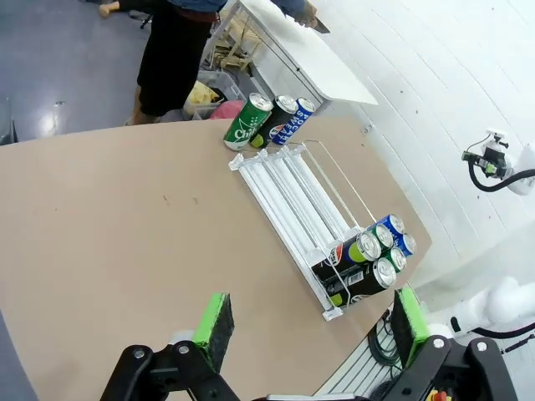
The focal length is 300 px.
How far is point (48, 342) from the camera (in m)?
0.281
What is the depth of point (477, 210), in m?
1.634
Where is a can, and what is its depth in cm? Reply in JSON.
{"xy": [253, 114], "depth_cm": 57.2}
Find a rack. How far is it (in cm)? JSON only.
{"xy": [309, 215], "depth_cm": 67.2}
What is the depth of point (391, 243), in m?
0.555
